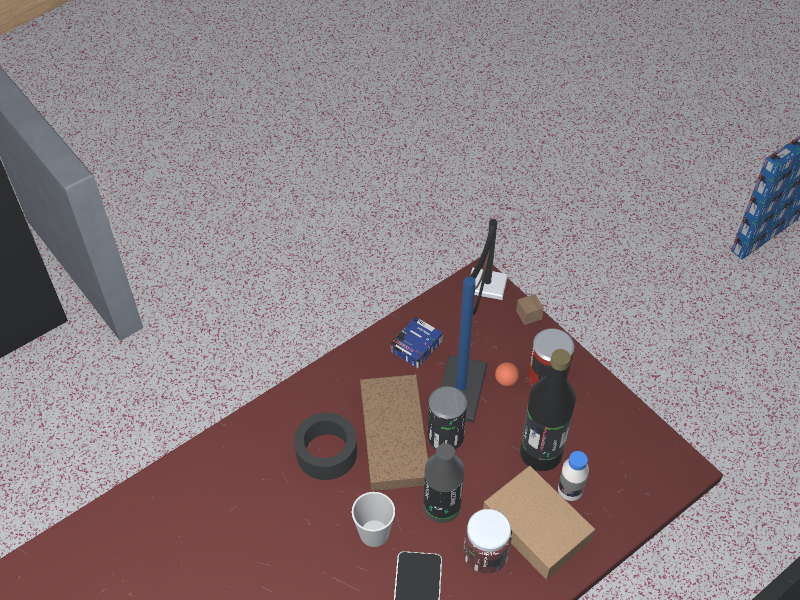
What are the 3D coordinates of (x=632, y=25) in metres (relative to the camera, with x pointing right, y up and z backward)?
(0.793, 0.937, -3.614)

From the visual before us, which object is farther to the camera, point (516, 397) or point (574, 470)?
point (516, 397)

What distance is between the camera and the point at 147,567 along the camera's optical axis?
1.768 meters

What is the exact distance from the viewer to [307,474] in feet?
6.144

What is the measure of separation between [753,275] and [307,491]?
1.628 metres

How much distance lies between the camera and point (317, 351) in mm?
2786

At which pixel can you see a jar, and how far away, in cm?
(487, 541), 169.2 cm

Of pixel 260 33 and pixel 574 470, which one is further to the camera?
pixel 260 33

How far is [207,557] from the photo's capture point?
5.835ft

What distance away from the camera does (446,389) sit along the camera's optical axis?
183.8 centimetres

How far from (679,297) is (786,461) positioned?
0.538 meters

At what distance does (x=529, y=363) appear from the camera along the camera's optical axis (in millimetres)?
2018

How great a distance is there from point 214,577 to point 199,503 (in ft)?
0.463

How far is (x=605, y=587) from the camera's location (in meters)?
2.387

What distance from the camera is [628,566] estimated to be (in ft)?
7.931

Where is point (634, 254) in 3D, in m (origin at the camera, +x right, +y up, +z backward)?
(0.661, 0.128, -2.988)

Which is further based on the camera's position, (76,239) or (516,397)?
(76,239)

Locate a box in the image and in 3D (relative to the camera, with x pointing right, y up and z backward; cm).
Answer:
[416, 342], at (3.1, -8.1, -201.2)

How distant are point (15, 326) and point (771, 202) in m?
2.008
